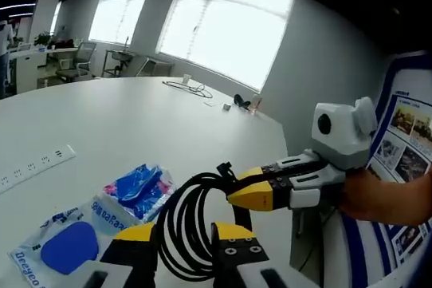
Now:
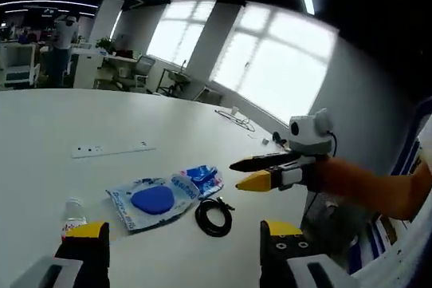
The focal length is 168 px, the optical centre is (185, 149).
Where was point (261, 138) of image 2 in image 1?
[221, 104]
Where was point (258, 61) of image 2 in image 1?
[207, 22]
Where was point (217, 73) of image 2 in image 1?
[163, 43]
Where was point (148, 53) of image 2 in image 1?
[90, 38]
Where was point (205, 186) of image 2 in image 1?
[145, 202]
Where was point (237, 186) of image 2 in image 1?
moved
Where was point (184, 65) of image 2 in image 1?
[128, 42]
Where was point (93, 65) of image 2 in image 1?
[33, 65]
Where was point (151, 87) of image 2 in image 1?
[96, 72]
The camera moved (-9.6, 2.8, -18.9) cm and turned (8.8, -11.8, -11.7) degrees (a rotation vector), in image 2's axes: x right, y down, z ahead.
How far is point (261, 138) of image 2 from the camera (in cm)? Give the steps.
Match in image 1: (221, 104)
Lens distortion: too large to triangulate
Estimated depth: about 137.6 cm
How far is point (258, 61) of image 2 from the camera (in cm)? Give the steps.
Match in image 1: (207, 22)
Lens distortion: too large to triangulate
Estimated depth: about 219.4 cm
